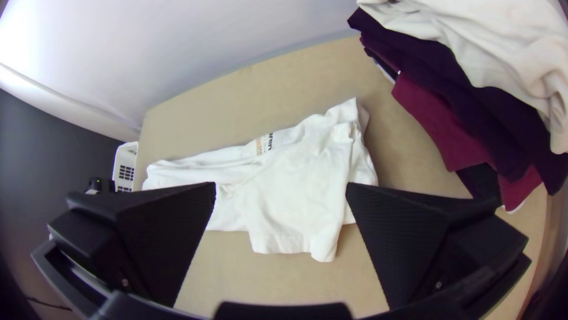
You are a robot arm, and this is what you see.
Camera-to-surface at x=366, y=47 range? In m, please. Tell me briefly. Estimated at 0.248 m.
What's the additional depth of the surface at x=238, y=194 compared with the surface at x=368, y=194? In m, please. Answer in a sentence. I'd say 0.294 m.
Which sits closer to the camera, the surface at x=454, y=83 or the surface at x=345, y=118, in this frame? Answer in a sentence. I'd say the surface at x=454, y=83.
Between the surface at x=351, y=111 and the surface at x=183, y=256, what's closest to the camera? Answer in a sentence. That's the surface at x=183, y=256.
